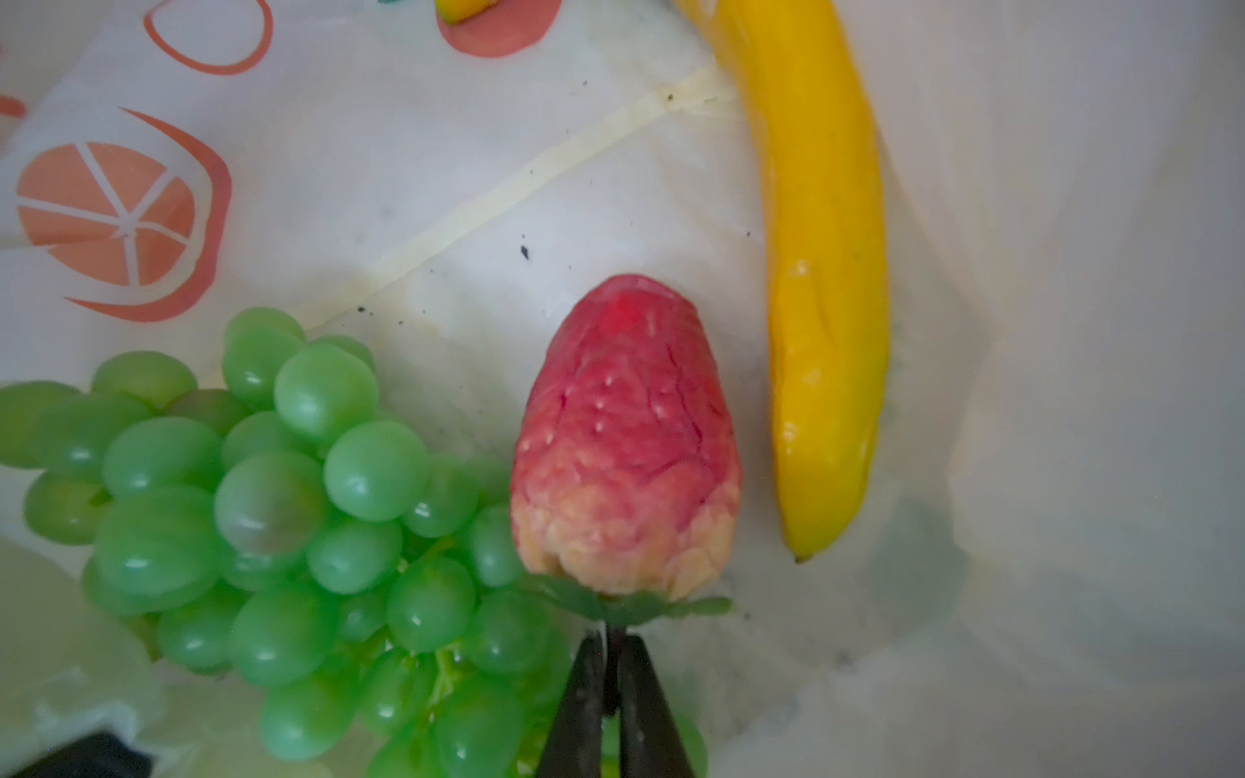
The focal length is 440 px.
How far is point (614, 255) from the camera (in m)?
0.13
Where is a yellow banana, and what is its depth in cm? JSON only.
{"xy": [822, 270], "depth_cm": 9.8}
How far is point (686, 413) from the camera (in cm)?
9.0
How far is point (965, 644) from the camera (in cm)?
11.3
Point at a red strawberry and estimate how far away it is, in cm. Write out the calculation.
Location: (623, 437)
Edge pixels: (609, 594), (658, 282)
Span in pixels = sqrt((658 - 609)^2 + (594 - 282)^2) = 316 px
True span ≈ 6.7 cm
Distance from the camera = focal length * true span / span in pixels = 440 * 6.7 / 316 = 9.3 cm
